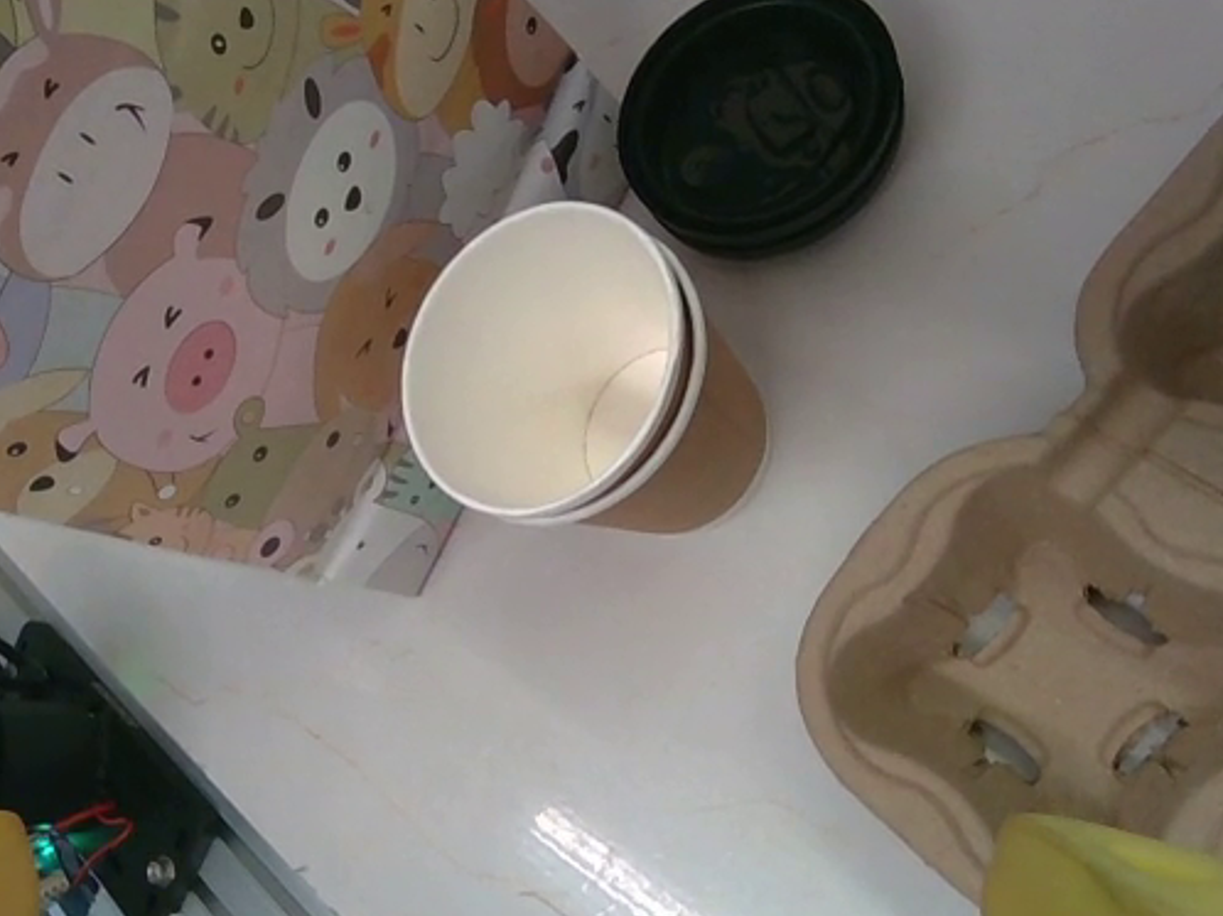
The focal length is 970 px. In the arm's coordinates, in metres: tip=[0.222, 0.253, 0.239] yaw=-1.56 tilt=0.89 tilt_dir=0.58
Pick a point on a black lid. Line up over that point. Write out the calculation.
Black lid: pixel (764, 106)
Going straight down, the gripper lands at: (905, 803)
Error right in the picture ~ -0.029 m
Error up in the picture ~ 0.226 m
Picture right, in the arm's axes = (cos(yaw), sin(yaw)) = (cos(-1.56), sin(-1.56)) = (0.011, -1.000)
Picture up, in the arm's axes = (-sin(yaw), cos(yaw)) = (1.000, 0.011)
Move = error right * picture right + error up * picture up = -0.029 * (0.011, -1.000) + 0.226 * (1.000, 0.011) = (0.226, 0.031) m
Target = tip + move = (0.222, 0.253) + (0.226, 0.031) = (0.448, 0.284) m
Length of the move = sqrt(0.226**2 + 0.031**2) = 0.228 m
Lined up before the move (within 0.02 m)? 0.228 >= 0.02, so no
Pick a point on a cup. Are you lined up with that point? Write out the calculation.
Cup: pixel (575, 394)
Going straight down, the gripper lands at: (905, 803)
Error right in the picture ~ -0.100 m
Error up in the picture ~ 0.134 m
Picture right, in the arm's axes = (cos(yaw), sin(yaw)) = (cos(-1.56), sin(-1.56)) = (0.011, -1.000)
Picture up, in the arm's axes = (-sin(yaw), cos(yaw)) = (1.000, 0.011)
Move = error right * picture right + error up * picture up = -0.100 * (0.011, -1.000) + 0.134 * (1.000, 0.011) = (0.133, 0.101) m
Target = tip + move = (0.222, 0.253) + (0.133, 0.101) = (0.355, 0.354) m
Length of the move = sqrt(0.133**2 + 0.101**2) = 0.167 m
Lined up (within 0.02 m)? 0.167 >= 0.02, so no
